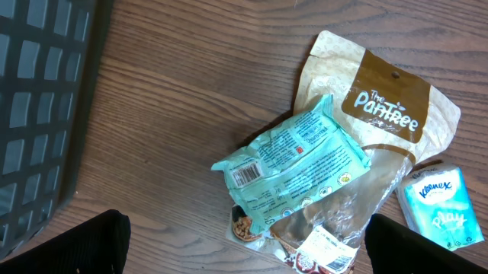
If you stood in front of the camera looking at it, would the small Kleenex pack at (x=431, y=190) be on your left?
Yes.
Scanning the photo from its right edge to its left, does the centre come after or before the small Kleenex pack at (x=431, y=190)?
After.
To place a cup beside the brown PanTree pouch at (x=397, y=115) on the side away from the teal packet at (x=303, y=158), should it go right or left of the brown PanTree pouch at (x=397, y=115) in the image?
Right.
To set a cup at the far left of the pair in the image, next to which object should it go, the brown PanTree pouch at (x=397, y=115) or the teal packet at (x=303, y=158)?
The teal packet.
